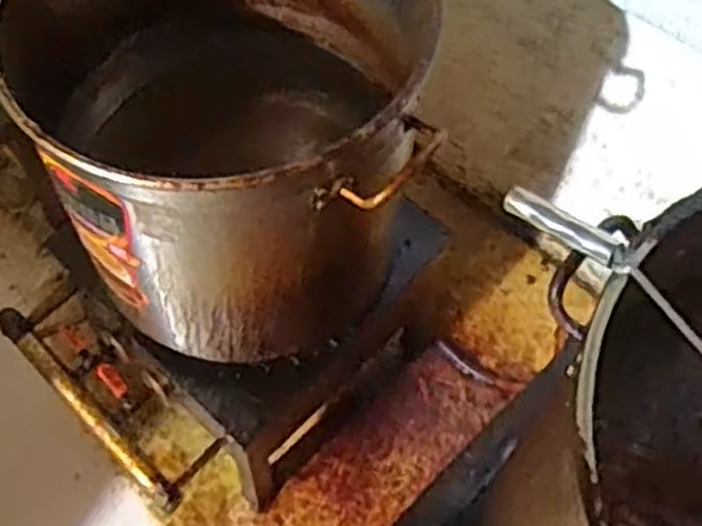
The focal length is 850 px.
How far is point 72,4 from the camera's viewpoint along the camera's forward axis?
98.3cm

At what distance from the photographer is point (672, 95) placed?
121.5cm

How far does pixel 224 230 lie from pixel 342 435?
771mm

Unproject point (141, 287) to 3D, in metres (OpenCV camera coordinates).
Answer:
(-0.244, 0.025, 0.971)

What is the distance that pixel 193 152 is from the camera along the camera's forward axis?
1.288 meters

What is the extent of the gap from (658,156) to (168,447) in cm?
92.5

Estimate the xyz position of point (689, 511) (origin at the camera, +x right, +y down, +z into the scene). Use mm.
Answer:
(262, 191, 724)

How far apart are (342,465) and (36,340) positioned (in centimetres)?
55.4

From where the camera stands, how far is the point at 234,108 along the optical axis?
127.2 cm

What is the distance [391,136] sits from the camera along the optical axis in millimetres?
811

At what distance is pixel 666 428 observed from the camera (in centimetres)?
75.1

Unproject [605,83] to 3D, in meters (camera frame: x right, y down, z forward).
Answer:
(0.372, -0.272, 1.278)

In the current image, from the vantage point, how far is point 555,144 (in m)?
1.470

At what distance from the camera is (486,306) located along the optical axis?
5.341ft

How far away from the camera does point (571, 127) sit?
141.7cm

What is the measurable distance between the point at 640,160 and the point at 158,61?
74.0cm

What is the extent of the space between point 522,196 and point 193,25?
0.639 m
